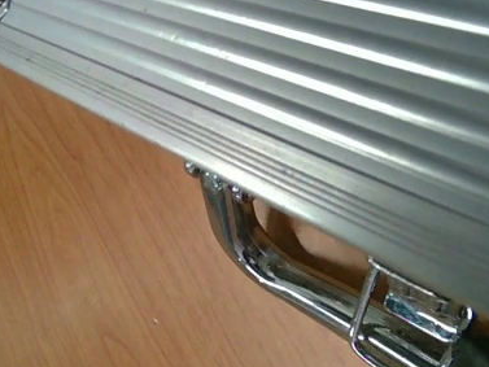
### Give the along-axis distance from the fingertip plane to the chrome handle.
0.5 inches

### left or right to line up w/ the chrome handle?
right

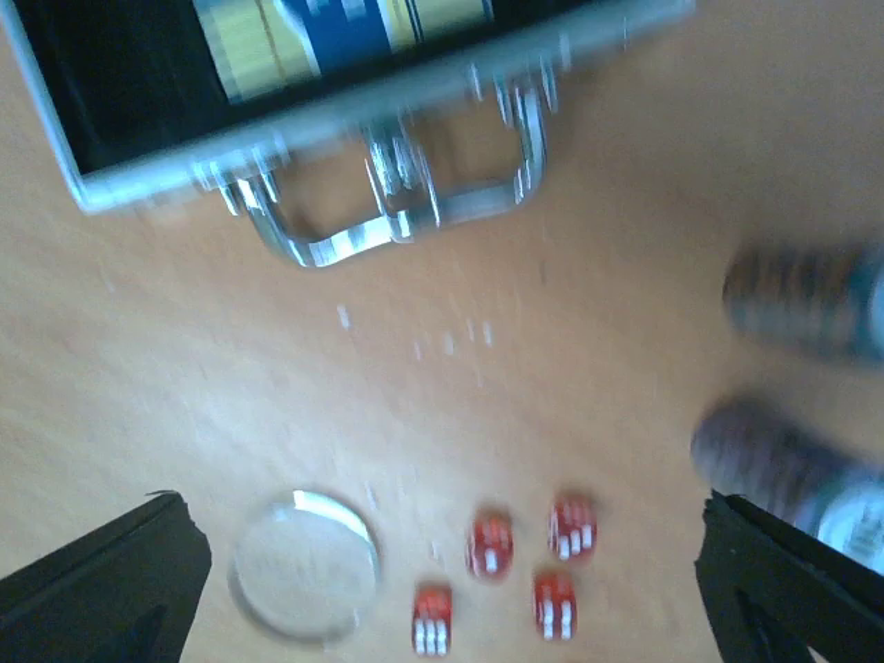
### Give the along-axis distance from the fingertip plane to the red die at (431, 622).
2.9 inches

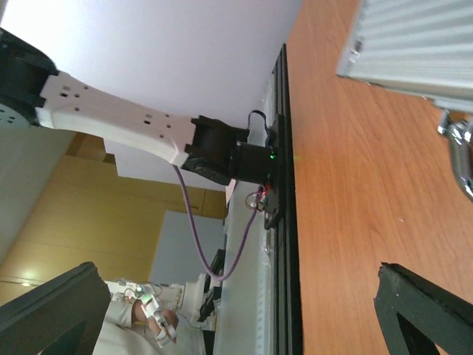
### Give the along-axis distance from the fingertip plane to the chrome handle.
1.8 inches

